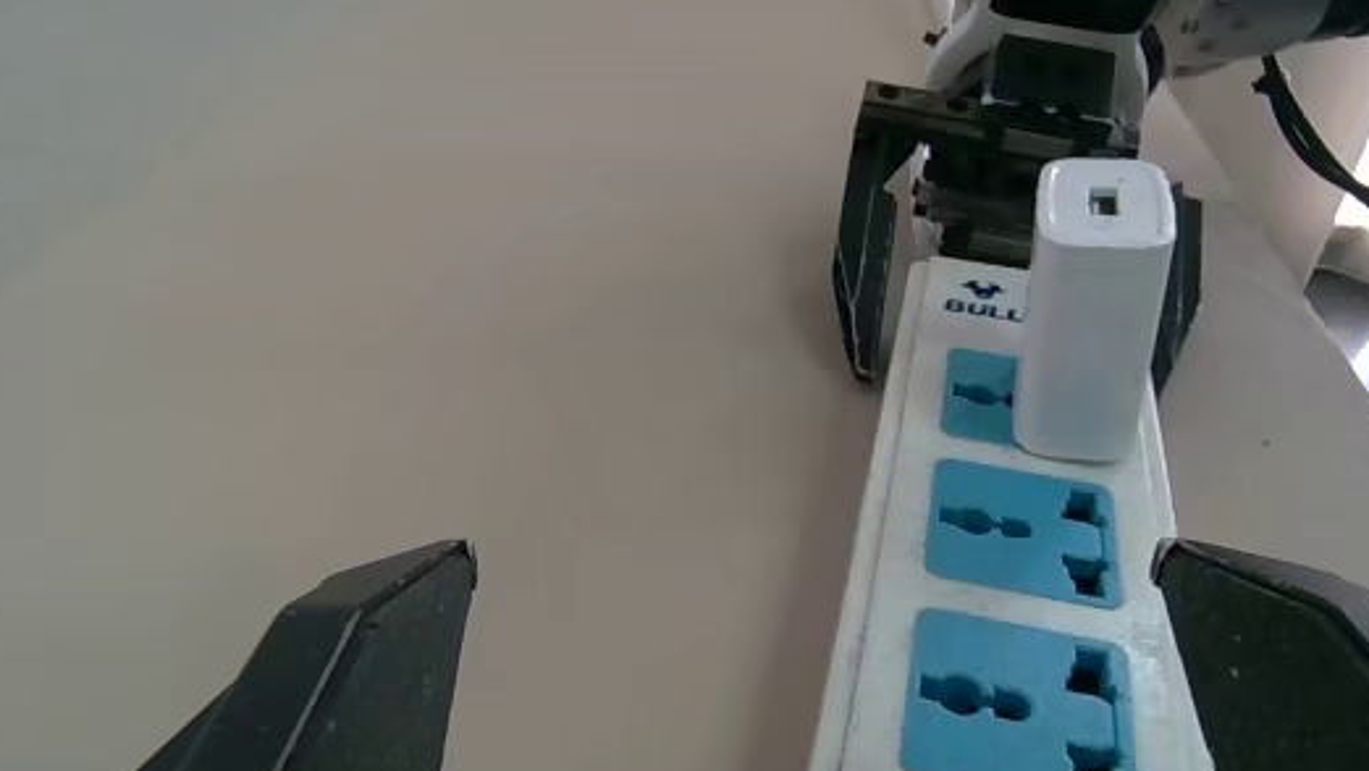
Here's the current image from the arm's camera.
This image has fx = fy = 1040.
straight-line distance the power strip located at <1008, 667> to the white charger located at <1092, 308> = 2.6 inches
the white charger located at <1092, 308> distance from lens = 7.1 inches
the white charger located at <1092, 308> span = 2.2 inches
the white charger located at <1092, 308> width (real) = 0.9 inches
